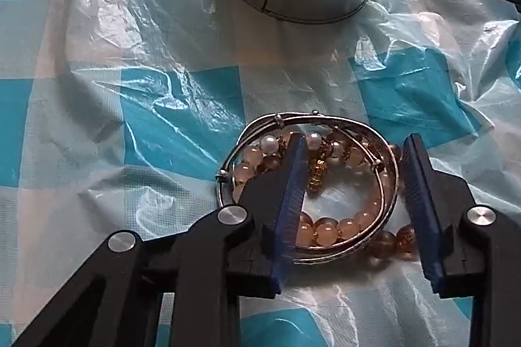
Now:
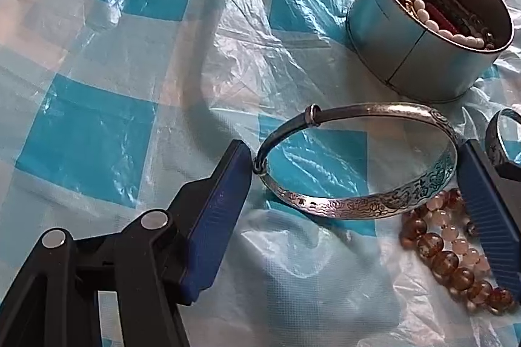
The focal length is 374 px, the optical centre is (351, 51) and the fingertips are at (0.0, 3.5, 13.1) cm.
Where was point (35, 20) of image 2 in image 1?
out of view
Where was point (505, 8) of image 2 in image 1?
out of view
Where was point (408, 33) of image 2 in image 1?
out of view
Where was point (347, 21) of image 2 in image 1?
out of view
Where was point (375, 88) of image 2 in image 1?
[248, 17]
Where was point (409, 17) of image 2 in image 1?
out of view
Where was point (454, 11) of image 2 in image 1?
out of view
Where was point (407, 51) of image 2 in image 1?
out of view
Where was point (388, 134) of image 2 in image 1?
[263, 64]
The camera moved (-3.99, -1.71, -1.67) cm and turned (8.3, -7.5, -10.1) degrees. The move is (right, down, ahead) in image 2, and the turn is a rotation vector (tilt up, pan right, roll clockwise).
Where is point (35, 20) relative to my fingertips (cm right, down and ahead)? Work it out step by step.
Same point in image 1: out of view, so can't triangulate
Depth ≈ 14.3 cm
Right of the camera ≈ -16.5 cm
Down from the camera ≈ -1.6 cm
Offset = (right, down, depth) - fingertips = (-16.5, -1.6, 14.3) - (0.0, 3.5, 13.1) = (-16.5, -5.1, 1.2) cm
Is that point where the fingertips would close? no
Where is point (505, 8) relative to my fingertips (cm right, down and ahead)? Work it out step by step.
Same point in image 1: out of view, so can't triangulate
Depth ≈ 23.7 cm
Right of the camera ≈ 10.4 cm
Down from the camera ≈ -2.9 cm
Offset = (right, down, depth) - fingertips = (10.4, -2.9, 23.7) - (0.0, 3.5, 13.1) = (10.4, -6.4, 10.6) cm
Is that point where the fingertips would close? no
